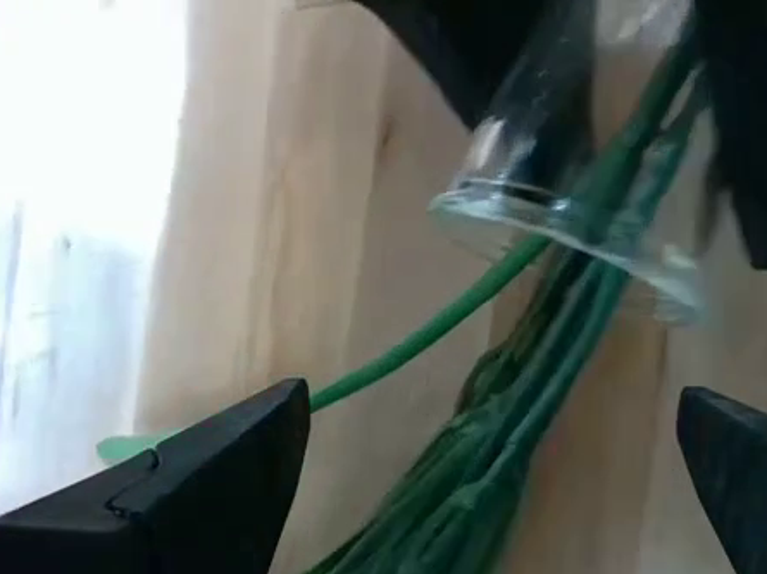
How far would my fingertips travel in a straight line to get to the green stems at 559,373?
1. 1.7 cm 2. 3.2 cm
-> 1. 1.7 cm
